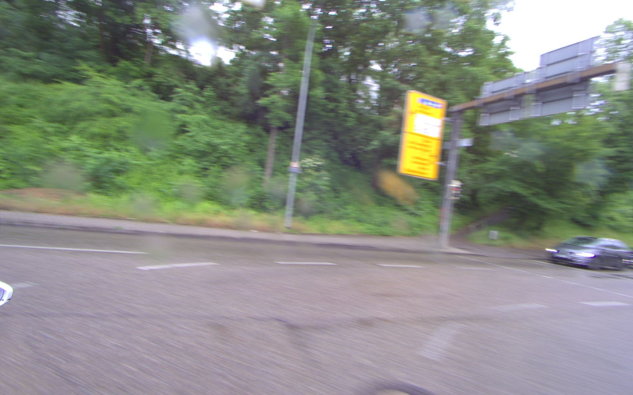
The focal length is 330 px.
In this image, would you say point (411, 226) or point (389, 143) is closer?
point (389, 143)

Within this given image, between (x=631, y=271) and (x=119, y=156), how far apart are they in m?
24.6

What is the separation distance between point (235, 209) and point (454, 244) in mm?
11872

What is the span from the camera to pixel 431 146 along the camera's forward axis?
574 inches

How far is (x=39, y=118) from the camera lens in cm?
1445

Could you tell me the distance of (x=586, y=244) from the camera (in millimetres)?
15982

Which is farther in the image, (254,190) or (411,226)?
(411,226)

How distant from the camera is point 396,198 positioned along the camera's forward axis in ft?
70.0

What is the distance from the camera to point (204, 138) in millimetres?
16484

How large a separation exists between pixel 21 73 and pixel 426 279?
82.2ft

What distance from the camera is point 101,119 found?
15.8m

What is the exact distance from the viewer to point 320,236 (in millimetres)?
13602

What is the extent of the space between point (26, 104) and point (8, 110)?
68.5 inches

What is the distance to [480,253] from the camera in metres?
15.4

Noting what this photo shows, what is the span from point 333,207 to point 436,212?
8346 millimetres

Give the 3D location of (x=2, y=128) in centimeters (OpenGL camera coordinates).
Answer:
(-1435, 342, -1478)

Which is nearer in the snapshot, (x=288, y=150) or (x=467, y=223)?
(x=288, y=150)

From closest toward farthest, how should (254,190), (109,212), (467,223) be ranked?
(109,212) < (254,190) < (467,223)

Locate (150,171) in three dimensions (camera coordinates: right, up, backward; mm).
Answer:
(-8045, 1607, -15584)

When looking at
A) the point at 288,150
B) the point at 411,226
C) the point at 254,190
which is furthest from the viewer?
the point at 288,150

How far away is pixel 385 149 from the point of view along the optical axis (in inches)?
721

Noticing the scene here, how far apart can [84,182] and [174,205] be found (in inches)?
168

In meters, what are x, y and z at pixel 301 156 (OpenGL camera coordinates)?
(-0.94, 2.77, -18.71)
